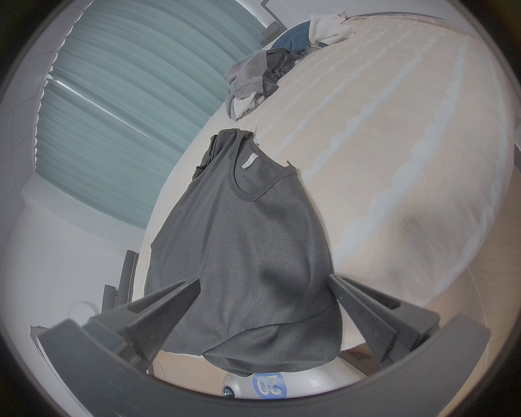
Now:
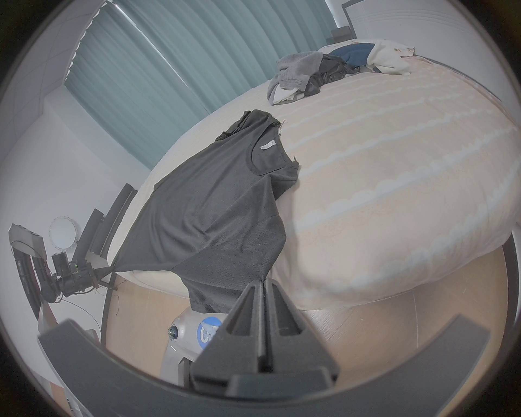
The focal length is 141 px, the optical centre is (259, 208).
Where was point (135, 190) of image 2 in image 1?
[137, 254]
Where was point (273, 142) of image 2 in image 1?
[254, 155]
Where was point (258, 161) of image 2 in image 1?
[245, 184]
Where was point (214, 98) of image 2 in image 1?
[180, 140]
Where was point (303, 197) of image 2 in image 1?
[327, 209]
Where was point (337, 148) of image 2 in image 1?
[335, 130]
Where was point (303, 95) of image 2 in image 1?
[263, 97]
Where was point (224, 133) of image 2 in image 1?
[198, 168]
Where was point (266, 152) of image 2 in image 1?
[251, 170]
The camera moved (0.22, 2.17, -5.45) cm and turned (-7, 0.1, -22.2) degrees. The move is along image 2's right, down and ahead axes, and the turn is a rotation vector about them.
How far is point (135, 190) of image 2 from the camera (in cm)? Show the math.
In image 1: (137, 254)
Lens distortion: too large to triangulate
Estimated depth ≈ 190.2 cm
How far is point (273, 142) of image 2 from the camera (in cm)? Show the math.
In image 1: (254, 155)
Lens distortion: small
Corrected for the turn = (254, 155) rotated by (7, -0.1, 22.2) degrees = (278, 137)
Parallax in x = 278 - 273 = 5 px, too small to triangulate
Estimated depth ≈ 26.6 cm
